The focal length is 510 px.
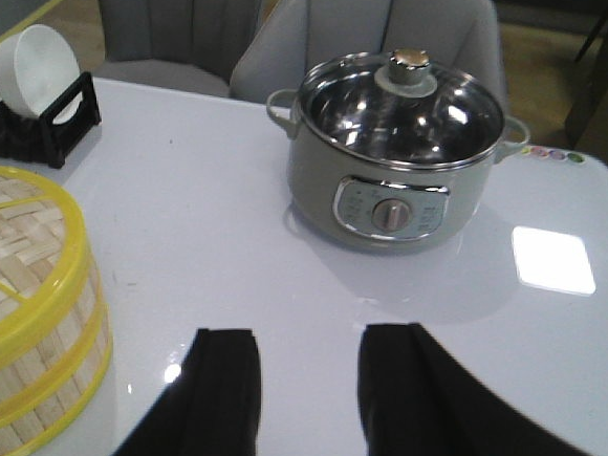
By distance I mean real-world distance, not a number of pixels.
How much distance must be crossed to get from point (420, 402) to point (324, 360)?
17.08 inches

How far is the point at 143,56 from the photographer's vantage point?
59.15 inches

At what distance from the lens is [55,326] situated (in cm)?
38.2

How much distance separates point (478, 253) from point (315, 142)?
25.5cm

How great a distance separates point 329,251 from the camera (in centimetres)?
62.1

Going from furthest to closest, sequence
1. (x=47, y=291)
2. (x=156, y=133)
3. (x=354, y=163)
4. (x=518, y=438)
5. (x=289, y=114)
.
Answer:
(x=156, y=133) > (x=289, y=114) > (x=354, y=163) > (x=47, y=291) > (x=518, y=438)

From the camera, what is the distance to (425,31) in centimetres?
88.7

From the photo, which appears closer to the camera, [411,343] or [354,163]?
[411,343]

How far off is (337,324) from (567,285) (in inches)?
11.32

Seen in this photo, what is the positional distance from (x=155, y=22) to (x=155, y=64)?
0.368ft

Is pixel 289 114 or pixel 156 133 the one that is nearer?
pixel 289 114

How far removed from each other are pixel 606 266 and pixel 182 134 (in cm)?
59.4

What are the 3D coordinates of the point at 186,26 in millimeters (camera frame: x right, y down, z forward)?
(-330, -563, 1446)

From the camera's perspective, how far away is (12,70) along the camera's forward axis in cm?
60.9

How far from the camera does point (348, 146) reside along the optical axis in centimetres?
53.6

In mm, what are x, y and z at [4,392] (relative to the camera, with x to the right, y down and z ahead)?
(-213, 117, 370)

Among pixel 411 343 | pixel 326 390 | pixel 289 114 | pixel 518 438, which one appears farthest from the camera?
pixel 289 114

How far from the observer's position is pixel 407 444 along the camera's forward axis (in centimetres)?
8.0

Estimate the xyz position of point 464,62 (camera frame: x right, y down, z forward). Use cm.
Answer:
(26.7, -27.5, 86.3)

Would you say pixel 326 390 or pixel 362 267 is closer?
pixel 326 390

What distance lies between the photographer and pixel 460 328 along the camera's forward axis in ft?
1.824

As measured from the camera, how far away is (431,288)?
1.944 ft

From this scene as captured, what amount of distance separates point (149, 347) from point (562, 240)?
0.522 meters
